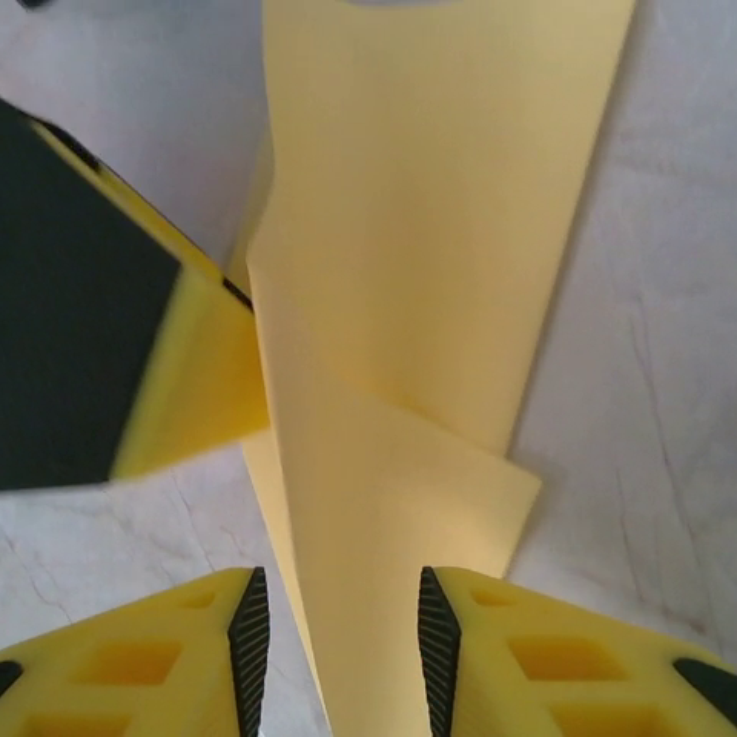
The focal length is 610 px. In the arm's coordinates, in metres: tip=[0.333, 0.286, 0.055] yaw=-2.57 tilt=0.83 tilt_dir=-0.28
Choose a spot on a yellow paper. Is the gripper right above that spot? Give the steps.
Yellow paper: at (435, 126)
Going straight down, the gripper lands at: (458, 557)
Offset right in the picture ≈ 0.000 m
Offset up in the picture ≈ 0.095 m
Picture right, in the arm's axes = (cos(yaw), sin(yaw)) = (cos(-2.57), sin(-2.57)) = (-0.841, -0.541)
Picture up, in the arm's axes = (-sin(yaw), cos(yaw)) = (0.541, -0.841)
Move = offset right * picture right + offset up * picture up = 0.000 * (-0.841, -0.541) + 0.095 * (0.541, -0.841) = (0.051, -0.080) m
Goal = tip + move = (0.333, 0.286) + (0.051, -0.080) = (0.384, 0.206) m
Length of the move = sqrt(0.051^2 + (-0.080)^2) = 0.095 m
Lined up (within 0.02 m)? 0.095 >= 0.02, so no
